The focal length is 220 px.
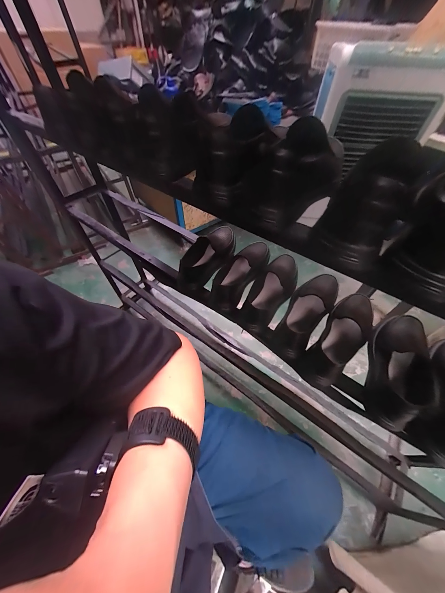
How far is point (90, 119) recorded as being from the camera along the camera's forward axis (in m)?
0.426

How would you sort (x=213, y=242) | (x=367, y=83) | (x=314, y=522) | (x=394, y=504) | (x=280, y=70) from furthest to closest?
(x=280, y=70) → (x=367, y=83) → (x=394, y=504) → (x=213, y=242) → (x=314, y=522)

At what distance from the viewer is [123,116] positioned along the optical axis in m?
0.364

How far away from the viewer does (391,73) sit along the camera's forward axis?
1143 millimetres

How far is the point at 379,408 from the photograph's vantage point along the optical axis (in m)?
0.421

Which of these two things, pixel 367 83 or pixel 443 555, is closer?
pixel 443 555

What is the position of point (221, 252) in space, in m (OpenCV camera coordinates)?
(-0.002, -0.130, 0.636)

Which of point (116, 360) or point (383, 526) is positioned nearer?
point (116, 360)

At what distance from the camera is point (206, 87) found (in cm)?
160.7

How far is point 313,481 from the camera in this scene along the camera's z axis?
1.047ft

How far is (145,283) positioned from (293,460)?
1.235 m

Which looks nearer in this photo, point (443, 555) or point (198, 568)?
point (198, 568)

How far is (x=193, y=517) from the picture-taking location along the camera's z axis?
368 mm

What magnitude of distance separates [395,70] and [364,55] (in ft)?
0.626

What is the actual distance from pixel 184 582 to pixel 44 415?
499 mm

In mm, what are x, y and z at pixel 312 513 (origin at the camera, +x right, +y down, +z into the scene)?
(126, 305, 304)

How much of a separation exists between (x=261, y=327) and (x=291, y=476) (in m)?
0.275

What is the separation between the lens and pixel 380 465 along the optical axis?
602 mm

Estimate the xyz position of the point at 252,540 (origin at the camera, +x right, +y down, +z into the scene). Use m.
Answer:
(0.049, 0.395, 0.351)

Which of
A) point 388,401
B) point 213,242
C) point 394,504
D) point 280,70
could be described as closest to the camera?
point 388,401

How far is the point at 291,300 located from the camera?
0.557 m

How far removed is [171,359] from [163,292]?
1157 mm

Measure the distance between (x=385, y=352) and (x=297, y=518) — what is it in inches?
13.23
